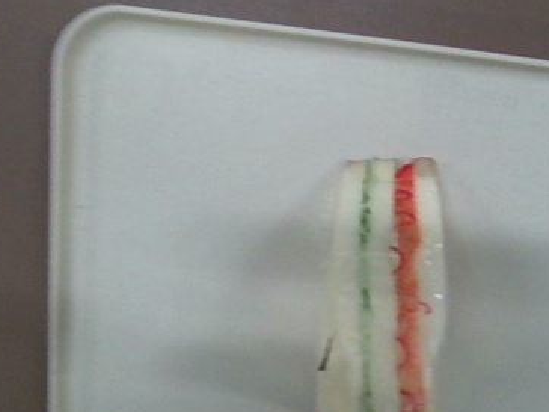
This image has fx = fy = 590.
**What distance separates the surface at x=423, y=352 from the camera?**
Measured from the camera, the surface at x=423, y=352 is 245 mm away.

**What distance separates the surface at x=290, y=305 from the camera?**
Measured from the camera, the surface at x=290, y=305 is 320 mm away.

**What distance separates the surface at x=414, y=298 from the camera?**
Measured from the camera, the surface at x=414, y=298 is 250 mm away.

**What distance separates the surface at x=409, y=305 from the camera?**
Measured from the camera, the surface at x=409, y=305 is 249 mm away.

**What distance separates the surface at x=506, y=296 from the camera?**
Measured from the camera, the surface at x=506, y=296 is 305 mm away.

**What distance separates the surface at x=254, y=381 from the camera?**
Measured from the camera, the surface at x=254, y=381 is 330 mm away.

